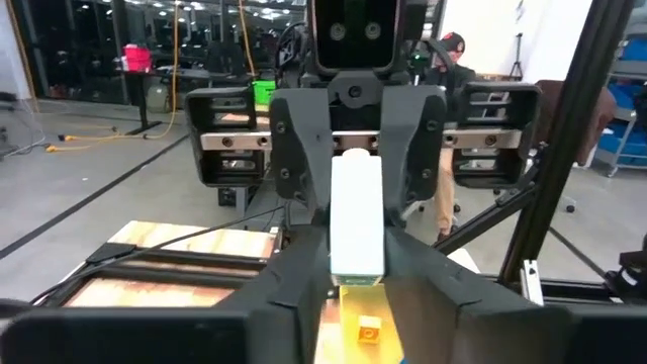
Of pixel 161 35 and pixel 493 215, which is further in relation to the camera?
pixel 161 35

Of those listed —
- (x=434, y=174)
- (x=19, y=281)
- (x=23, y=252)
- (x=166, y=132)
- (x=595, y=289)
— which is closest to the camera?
(x=434, y=174)

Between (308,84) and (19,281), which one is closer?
(308,84)

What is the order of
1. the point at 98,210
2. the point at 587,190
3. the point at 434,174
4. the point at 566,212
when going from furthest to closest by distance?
1. the point at 587,190
2. the point at 566,212
3. the point at 98,210
4. the point at 434,174

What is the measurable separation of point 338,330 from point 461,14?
173.97 inches

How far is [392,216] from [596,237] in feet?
10.342

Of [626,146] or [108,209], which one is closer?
[108,209]

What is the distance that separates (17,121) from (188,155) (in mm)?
2001

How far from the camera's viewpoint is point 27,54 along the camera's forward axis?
411.1 cm

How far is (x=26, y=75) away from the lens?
406.0cm

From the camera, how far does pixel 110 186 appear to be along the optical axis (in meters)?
2.636

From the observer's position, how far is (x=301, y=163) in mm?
162

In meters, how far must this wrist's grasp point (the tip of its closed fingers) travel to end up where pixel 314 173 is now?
0.032

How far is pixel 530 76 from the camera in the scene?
3.862m

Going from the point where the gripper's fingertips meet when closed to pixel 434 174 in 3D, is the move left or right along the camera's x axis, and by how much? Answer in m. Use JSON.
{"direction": "right", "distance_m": 0.044}

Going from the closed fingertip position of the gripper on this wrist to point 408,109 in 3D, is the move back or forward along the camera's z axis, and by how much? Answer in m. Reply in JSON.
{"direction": "forward", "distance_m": 0.039}

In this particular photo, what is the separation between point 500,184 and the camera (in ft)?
0.582

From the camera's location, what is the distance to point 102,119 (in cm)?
410.8

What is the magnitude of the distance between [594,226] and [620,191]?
3.971ft

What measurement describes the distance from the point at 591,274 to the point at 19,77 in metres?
6.079

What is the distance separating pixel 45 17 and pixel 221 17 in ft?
7.340

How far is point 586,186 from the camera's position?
3431 mm

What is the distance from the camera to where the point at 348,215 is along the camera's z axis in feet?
0.334

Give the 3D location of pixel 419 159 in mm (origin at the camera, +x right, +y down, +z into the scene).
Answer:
(46, -13, 160)

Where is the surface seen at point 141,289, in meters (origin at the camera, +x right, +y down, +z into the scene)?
(-0.311, 0.176, 0.546)

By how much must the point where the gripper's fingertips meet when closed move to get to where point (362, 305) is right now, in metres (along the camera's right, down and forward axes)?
(0.050, 0.177, 0.422)

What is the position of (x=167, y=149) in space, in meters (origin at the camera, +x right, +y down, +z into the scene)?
(-1.691, -0.384, 3.483)
